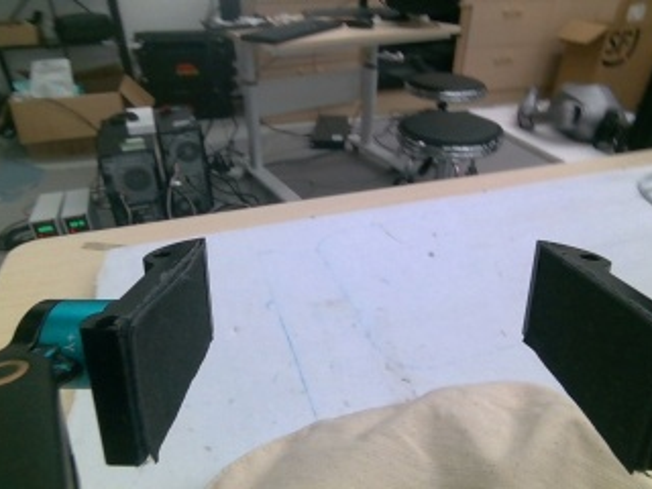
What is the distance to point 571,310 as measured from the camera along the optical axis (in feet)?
0.285

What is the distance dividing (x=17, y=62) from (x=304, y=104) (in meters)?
1.687

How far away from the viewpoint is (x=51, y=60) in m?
2.176

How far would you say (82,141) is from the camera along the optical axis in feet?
7.160

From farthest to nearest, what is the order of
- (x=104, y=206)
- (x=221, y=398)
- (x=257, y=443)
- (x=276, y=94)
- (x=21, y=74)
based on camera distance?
(x=21, y=74)
(x=276, y=94)
(x=104, y=206)
(x=221, y=398)
(x=257, y=443)

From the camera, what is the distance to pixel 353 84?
2.054 metres

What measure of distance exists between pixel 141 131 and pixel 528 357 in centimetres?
146.0

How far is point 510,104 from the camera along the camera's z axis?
295.6cm

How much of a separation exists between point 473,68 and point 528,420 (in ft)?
9.879

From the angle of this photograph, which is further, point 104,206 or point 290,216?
point 104,206

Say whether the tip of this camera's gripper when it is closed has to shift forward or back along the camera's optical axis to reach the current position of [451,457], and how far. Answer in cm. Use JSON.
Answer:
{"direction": "forward", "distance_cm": 5.8}

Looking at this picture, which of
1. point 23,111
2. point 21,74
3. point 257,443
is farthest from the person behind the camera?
point 21,74

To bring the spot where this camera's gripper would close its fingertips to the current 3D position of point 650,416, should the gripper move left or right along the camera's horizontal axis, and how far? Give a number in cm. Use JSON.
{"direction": "right", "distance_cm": 4.0}

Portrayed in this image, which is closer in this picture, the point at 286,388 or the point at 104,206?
the point at 286,388

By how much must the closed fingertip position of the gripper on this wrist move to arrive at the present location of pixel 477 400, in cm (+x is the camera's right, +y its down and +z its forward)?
(5.8, 6.2, 8.2)

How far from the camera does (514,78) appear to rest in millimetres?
2914

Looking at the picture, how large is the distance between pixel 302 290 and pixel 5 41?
2778mm

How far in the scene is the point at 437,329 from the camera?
1.021 ft

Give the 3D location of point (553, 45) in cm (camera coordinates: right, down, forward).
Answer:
(148.0, -129.5, 286.1)

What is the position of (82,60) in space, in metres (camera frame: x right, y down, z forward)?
(-1.377, -1.043, 2.484)

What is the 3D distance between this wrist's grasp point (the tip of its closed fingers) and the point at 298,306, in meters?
0.222

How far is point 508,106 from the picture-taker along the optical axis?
9.594ft

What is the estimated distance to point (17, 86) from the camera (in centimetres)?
222.6

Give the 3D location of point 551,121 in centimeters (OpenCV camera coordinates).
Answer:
(122.2, -66.9, 238.9)

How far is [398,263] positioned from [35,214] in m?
1.498

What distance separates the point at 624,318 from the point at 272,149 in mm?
2315

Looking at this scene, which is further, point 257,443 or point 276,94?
point 276,94
